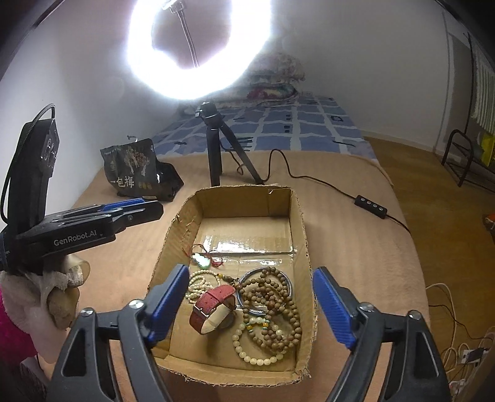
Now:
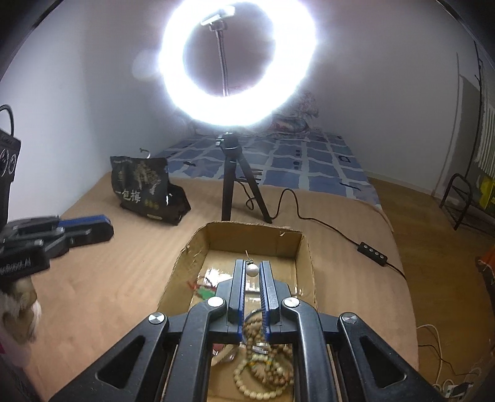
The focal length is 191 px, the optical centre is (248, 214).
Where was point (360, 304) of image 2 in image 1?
[362, 259]
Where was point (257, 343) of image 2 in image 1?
[255, 306]
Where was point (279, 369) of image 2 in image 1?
[278, 332]
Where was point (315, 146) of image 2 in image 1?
[305, 109]
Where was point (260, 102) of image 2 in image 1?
[228, 66]
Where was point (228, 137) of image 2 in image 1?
[206, 106]
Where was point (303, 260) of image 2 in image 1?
[294, 216]
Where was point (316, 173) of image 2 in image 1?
[307, 133]
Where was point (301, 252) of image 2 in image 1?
[292, 208]
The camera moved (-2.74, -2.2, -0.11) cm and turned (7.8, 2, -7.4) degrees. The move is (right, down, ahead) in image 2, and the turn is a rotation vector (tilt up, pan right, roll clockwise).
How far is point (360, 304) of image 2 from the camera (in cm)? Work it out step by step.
Same point in image 1: (362, 259)
Lens distortion: too large to triangulate
Depth by eye ≈ 24.3 cm
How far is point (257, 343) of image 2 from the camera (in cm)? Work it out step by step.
Same point in image 1: (255, 306)
Lens distortion: too large to triangulate
Depth by eye ≈ 20.1 cm
